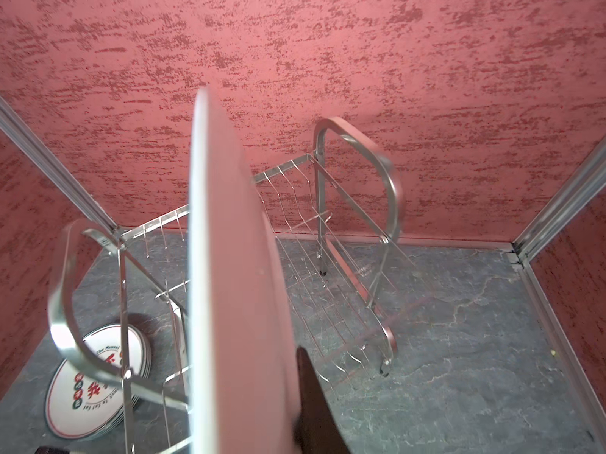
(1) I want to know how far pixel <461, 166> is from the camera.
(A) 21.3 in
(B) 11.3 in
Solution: A
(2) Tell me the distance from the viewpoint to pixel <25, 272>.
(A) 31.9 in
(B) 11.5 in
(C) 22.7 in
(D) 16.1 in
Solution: C
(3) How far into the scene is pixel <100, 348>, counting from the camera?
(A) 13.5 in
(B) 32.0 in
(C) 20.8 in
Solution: C
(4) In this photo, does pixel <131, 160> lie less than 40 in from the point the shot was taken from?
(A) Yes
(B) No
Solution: A
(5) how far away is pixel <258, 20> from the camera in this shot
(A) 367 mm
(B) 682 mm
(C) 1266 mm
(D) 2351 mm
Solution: A
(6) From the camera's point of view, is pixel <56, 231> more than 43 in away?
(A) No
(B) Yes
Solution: A
